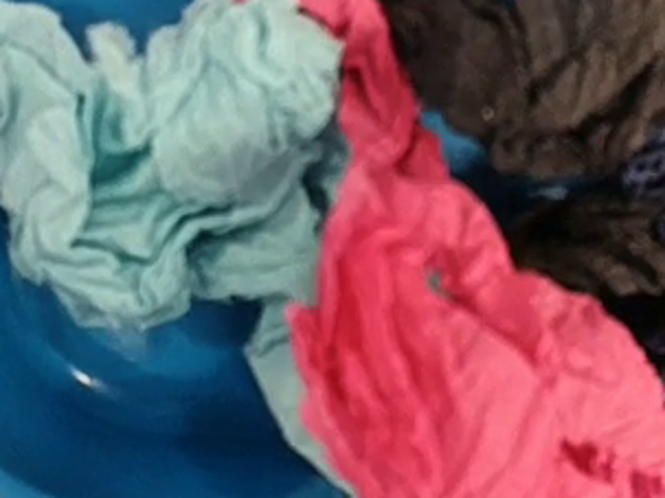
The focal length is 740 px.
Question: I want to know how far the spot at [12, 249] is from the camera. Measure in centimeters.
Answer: 7.9 cm.

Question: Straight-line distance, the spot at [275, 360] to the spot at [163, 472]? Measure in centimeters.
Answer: 1.8 cm.

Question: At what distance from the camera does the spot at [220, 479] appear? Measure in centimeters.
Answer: 7.5 cm.

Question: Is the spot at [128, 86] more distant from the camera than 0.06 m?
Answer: Yes.

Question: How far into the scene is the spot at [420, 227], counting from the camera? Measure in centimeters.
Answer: 6.0 cm.

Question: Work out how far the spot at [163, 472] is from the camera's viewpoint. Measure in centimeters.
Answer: 7.6 cm.

